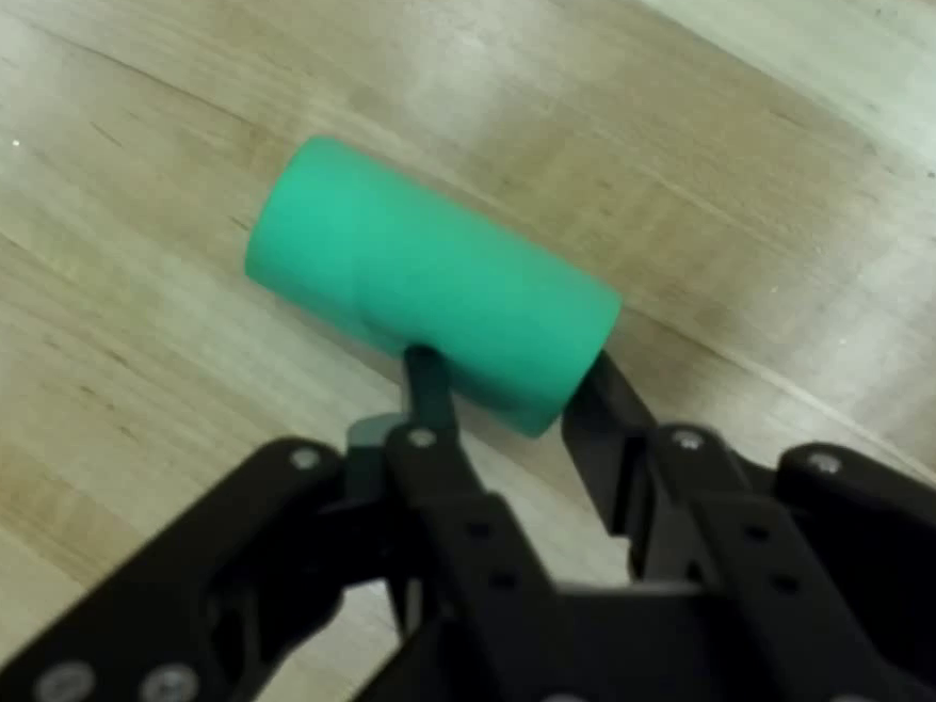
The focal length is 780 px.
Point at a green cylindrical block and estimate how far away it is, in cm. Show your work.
Pixel: (399, 266)
Endpoints: (272, 193), (585, 370)
Size in pixels = sqrt((585 - 272)^2 + (370 - 193)^2) = 360 px
Actual size: about 7.5 cm
Distance from the camera = focal length * actual size / size in pixels = 780 * 7.5 / 360 = 16.2 cm
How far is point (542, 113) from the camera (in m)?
0.182
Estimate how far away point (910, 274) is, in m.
0.170
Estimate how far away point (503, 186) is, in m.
0.187
